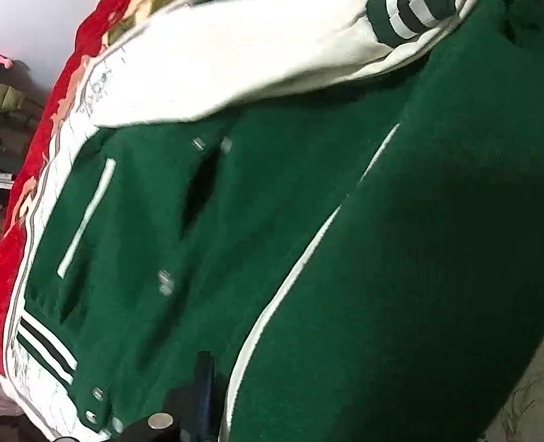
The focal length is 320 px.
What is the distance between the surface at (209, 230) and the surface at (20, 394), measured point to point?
Just about 48.6 cm.
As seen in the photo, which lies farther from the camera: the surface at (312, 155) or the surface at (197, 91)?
The more distant is the surface at (197, 91).
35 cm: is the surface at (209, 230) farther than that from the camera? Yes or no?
no
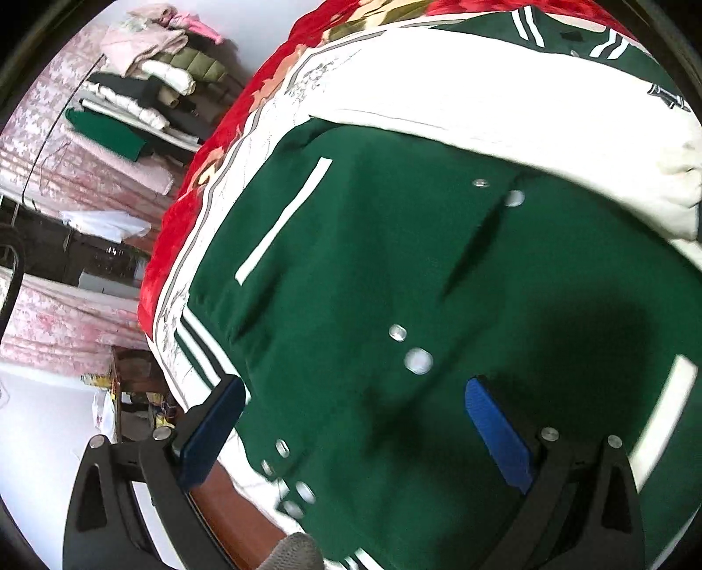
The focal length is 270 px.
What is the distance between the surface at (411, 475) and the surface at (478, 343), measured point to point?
Just about 9.3 cm.
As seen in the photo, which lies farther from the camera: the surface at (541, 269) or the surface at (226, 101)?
The more distant is the surface at (226, 101).
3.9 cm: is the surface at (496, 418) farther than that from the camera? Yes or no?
yes
